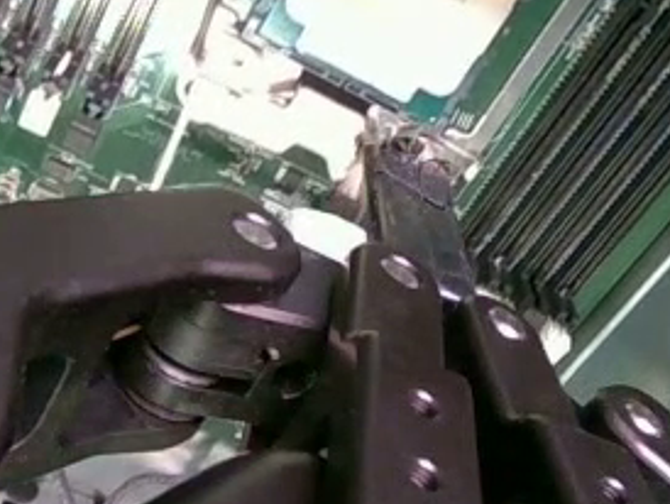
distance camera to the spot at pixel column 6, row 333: 7.9 cm
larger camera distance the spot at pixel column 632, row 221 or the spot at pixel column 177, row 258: The spot at pixel column 632, row 221
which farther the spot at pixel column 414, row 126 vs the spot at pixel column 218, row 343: The spot at pixel column 414, row 126
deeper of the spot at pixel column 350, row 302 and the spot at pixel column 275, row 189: The spot at pixel column 275, row 189
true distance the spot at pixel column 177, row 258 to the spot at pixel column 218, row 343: 1.3 cm
